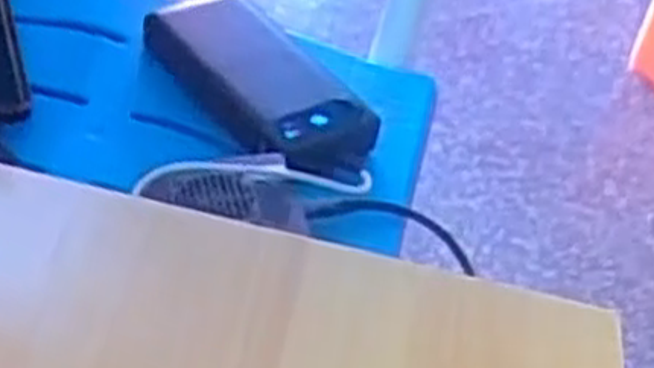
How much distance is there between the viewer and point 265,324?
445 mm

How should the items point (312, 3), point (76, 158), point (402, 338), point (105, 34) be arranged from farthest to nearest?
point (312, 3)
point (105, 34)
point (76, 158)
point (402, 338)

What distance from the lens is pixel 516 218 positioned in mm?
1446

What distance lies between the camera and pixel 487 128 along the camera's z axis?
1.698m

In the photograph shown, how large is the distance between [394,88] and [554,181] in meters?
0.840

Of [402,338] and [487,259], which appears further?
[487,259]

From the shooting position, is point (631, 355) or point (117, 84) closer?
point (117, 84)

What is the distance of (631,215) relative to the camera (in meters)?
1.553

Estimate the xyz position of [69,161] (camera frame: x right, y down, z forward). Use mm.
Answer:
(-157, -14, 677)

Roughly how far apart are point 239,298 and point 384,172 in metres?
0.301

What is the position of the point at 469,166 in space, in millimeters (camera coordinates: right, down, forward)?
(191, -23, 1561)

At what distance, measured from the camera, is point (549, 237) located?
1.418m

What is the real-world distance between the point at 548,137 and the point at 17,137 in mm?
1152

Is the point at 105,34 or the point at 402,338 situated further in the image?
the point at 105,34

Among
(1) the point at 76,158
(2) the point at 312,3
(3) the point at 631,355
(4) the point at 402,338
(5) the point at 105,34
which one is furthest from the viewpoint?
(2) the point at 312,3

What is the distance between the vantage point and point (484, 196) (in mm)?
1480

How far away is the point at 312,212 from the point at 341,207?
1.7 centimetres

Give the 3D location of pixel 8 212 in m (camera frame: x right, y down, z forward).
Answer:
(-0.135, 0.012, 0.468)

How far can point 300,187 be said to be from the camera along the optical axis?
61.2 cm

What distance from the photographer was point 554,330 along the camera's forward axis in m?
0.461

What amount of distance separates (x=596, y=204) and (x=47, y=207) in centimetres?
117.2

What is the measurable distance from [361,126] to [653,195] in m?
1.035

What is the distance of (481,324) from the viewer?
44.6 cm
